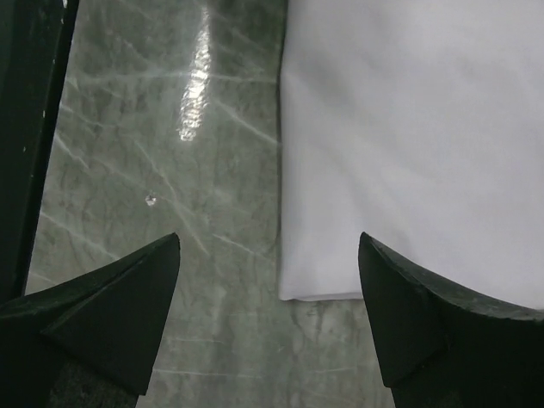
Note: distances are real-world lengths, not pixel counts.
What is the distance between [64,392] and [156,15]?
0.241 m

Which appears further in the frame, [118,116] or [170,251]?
[118,116]

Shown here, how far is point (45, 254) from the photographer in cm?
23.2

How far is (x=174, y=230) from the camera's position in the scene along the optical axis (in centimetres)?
23.5

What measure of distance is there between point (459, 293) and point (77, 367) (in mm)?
91

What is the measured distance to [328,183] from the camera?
238mm

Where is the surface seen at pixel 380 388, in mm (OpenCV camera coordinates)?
(77, 131, 238)

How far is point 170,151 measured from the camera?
0.236 m

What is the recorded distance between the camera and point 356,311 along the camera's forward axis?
238 mm

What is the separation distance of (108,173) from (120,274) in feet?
0.515

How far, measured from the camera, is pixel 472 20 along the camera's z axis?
9.59 inches

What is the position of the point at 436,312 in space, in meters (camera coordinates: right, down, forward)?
(0.036, 0.024, 0.073)

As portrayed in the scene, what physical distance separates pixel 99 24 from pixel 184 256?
172mm

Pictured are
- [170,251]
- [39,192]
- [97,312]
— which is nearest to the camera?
[97,312]

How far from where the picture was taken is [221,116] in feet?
0.778

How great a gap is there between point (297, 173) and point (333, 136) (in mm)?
37

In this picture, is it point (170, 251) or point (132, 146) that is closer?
point (170, 251)

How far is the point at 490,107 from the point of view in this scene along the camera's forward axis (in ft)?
0.798

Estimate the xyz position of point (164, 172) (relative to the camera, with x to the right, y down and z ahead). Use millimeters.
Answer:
(-74, -22, 235)

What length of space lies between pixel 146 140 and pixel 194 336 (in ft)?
0.457

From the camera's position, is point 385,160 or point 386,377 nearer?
point 386,377

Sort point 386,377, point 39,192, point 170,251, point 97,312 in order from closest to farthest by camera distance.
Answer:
point 97,312 → point 386,377 → point 170,251 → point 39,192

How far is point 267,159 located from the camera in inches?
9.36
